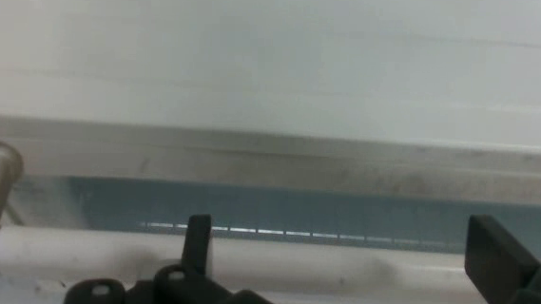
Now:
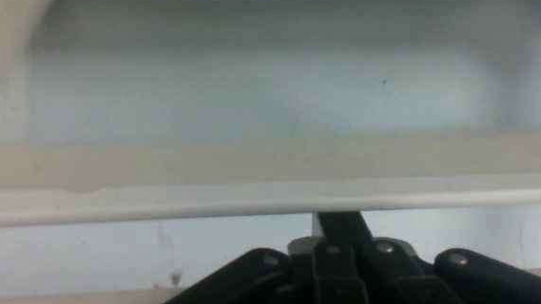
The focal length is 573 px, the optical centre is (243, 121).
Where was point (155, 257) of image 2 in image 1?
out of view
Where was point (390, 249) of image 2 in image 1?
on the gripper
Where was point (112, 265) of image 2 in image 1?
out of view
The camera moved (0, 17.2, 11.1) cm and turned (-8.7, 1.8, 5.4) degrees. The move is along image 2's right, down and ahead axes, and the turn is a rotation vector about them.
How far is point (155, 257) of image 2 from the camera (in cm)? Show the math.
In image 1: out of view, so can't triangulate
Depth ≈ 33.1 cm
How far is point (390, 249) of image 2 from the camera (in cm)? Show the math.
In image 1: it moves with the camera, so can't triangulate
Depth ≈ 13.6 cm
